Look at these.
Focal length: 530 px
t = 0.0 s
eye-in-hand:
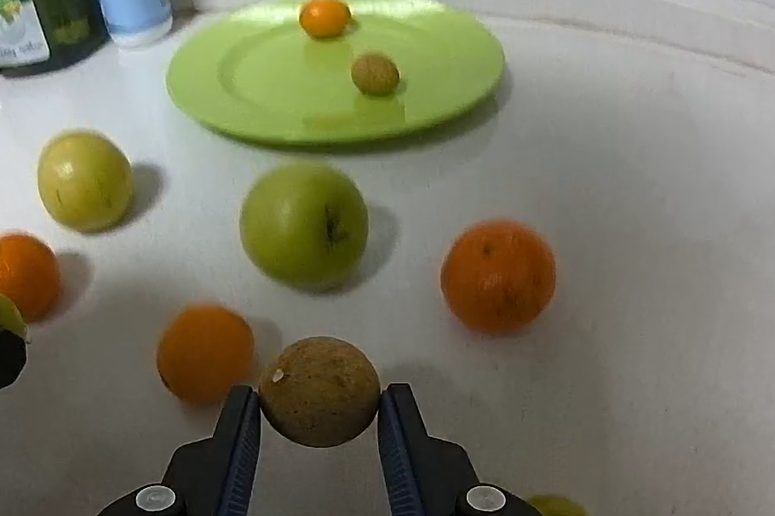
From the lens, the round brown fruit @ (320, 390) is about 11 centimetres away.
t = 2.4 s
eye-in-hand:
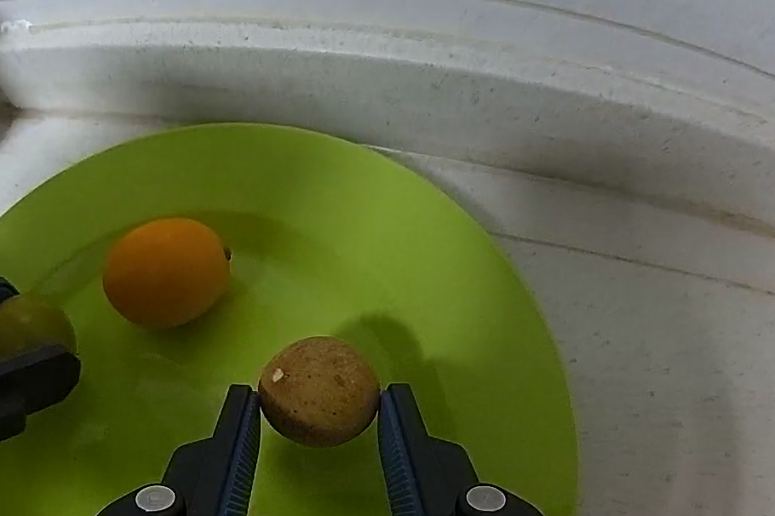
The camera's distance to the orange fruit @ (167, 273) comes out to 14 centimetres.
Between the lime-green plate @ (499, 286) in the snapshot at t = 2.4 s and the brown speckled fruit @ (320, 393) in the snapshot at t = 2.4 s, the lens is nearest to the brown speckled fruit.
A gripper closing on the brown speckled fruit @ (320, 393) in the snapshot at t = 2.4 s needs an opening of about 3 centimetres.
